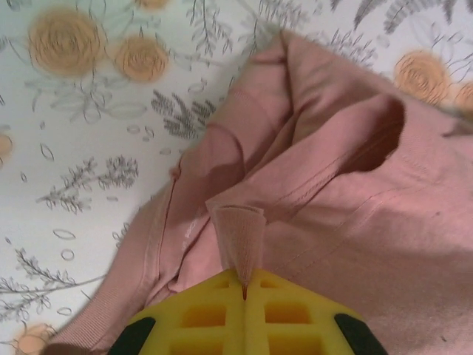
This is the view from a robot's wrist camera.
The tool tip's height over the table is 7.3 cm.
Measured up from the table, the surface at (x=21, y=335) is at 0.0 cm.
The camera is 16.7 cm above the table.
